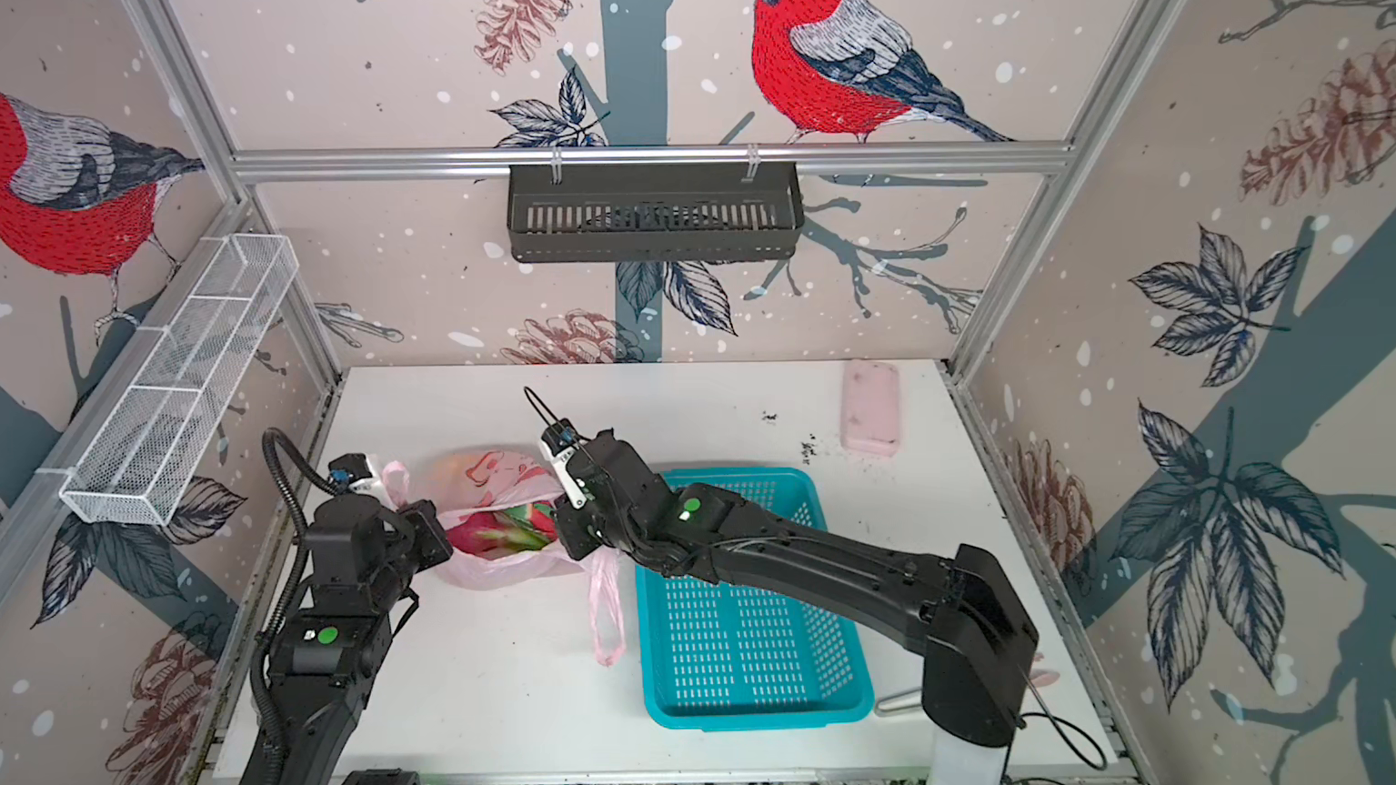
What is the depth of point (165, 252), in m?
0.863
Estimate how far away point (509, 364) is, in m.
1.298
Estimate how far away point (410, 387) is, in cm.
126.7
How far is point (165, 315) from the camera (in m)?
0.810
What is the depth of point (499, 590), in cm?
90.5
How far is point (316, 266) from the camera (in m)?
1.108
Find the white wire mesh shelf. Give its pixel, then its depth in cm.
(135, 471), 71.1 cm
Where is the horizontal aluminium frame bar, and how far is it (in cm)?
(243, 162), 95.7 cm
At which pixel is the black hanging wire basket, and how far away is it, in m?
(556, 216), 0.973 m
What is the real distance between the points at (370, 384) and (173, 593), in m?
0.521
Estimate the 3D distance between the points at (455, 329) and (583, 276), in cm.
27.1
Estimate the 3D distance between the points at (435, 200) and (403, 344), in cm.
31.0
